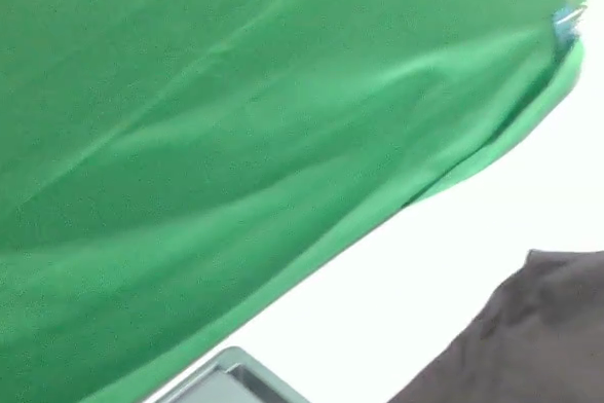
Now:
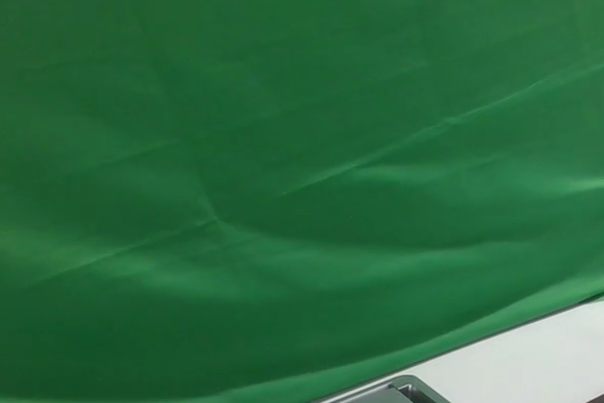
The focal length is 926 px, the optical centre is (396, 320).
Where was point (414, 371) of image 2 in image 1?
[238, 340]
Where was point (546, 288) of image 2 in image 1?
[364, 200]
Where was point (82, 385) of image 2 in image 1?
out of view
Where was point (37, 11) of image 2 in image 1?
out of view
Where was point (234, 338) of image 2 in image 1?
[19, 376]
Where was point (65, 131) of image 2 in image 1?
out of view
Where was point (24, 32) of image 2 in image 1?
out of view
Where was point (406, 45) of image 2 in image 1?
out of view
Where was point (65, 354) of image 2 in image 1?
out of view
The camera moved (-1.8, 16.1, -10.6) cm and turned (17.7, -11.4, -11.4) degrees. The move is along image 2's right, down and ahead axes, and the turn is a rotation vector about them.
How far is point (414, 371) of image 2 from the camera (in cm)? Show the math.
In image 1: (238, 340)
Lens distortion: small
Corrected for the turn = (238, 340) rotated by (-17.7, 11.4, 11.4) degrees = (390, 619)
Disparity in y = 619 − 371 = 248 px
Pixels from centre = 619 − 320 = 299 px
Depth = (focal length × move down − pixels from centre × move ahead) / disparity = (926 × 16.1 − 299 × (-10.6)) / 248 = (14908.6 − (-3169.4)) / 248 = 18078 / 248 = 72.9 cm
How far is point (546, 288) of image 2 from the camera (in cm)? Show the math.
In image 1: (364, 200)
Lens distortion: small
Corrected for the turn = (364, 200) rotated by (-17.7, 11.4, 11.4) degrees = (546, 503)
Disparity in y = 503 − 288 = 215 px
Pixels from centre = 503 − 320 = 183 px
Depth = (focal length × move down − pixels from centre × move ahead) / disparity = (926 × 16.1 − 183 × (-10.6)) / 215 = (14908.6 − (-1939.8)) / 215 = 16848.4 / 215 = 78.4 cm
